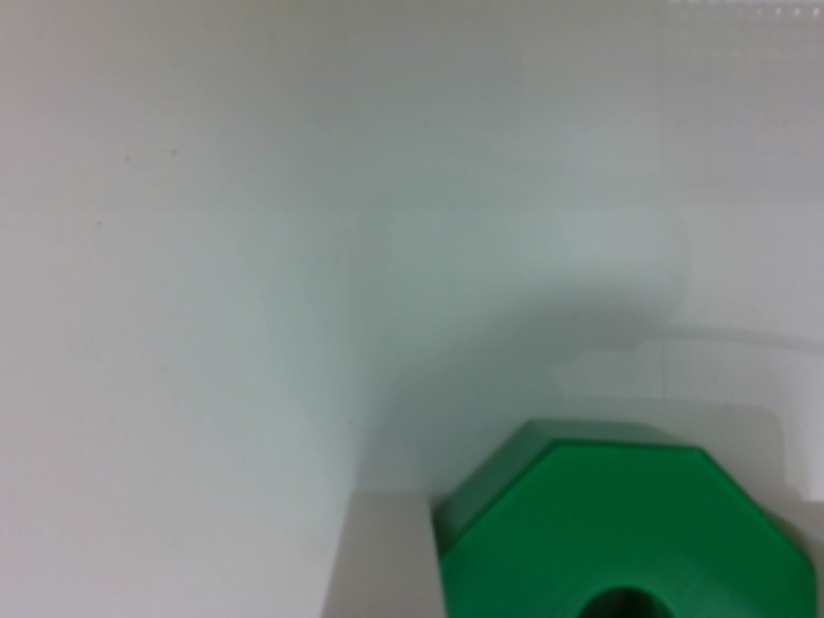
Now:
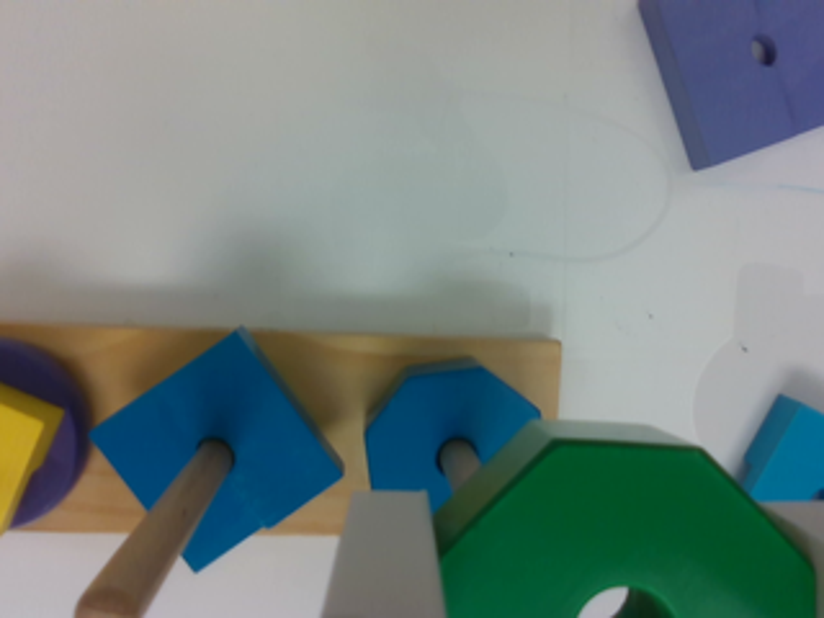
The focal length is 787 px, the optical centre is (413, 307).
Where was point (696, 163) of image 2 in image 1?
out of view
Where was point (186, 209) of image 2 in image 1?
out of view
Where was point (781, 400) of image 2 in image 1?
out of view
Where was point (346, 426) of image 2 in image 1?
out of view
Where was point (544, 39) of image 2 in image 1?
out of view
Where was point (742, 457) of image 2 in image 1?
out of view
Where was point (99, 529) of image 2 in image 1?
out of view
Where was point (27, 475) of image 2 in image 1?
out of view
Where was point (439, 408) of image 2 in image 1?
out of view
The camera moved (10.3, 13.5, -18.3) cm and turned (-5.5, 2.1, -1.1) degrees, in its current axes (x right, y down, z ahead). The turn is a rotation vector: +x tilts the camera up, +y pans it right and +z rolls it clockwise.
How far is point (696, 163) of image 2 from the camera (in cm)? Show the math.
In image 1: out of view, so can't triangulate
Depth by eye ~ 34.8 cm
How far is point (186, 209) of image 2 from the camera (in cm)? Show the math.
In image 1: out of view, so can't triangulate
Depth by eye ~ 34.3 cm
